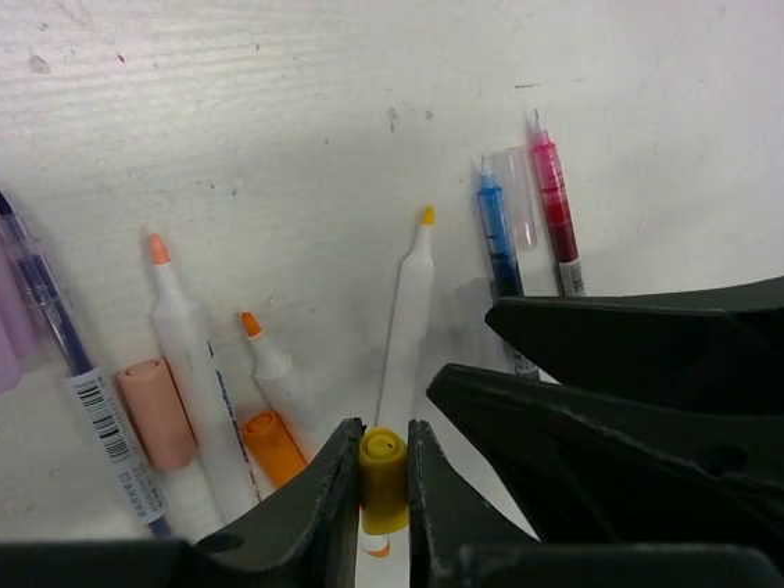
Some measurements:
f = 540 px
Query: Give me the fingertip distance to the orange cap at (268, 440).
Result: It's 4.8 centimeters.
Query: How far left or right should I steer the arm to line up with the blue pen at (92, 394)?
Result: Probably 7.7 centimeters to the left.
